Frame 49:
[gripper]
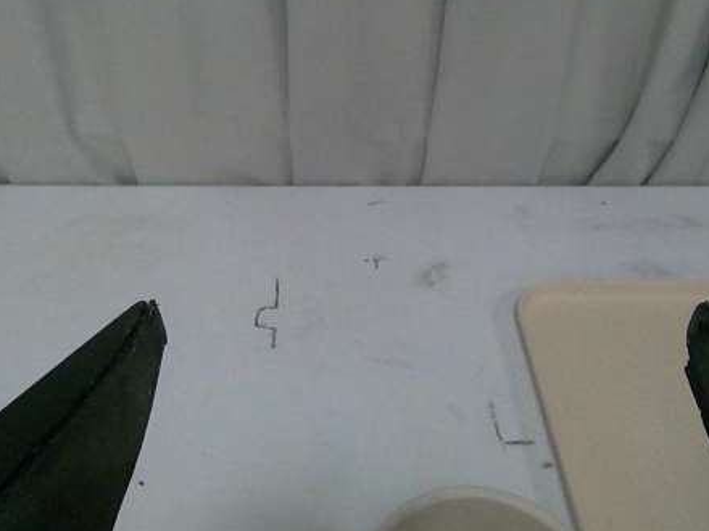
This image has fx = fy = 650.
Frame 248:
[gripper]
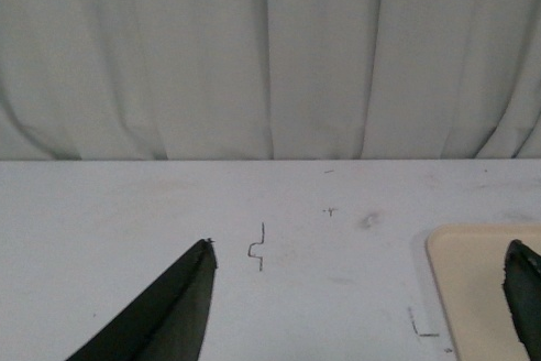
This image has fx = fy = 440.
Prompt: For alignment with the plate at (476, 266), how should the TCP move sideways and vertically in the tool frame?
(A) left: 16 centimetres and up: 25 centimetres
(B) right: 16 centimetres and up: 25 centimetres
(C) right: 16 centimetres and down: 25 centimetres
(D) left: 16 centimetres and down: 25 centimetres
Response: (C) right: 16 centimetres and down: 25 centimetres

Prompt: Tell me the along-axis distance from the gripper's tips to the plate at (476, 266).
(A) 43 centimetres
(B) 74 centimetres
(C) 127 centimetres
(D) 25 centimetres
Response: (D) 25 centimetres

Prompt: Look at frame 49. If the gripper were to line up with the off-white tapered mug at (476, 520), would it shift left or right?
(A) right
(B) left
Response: (A) right

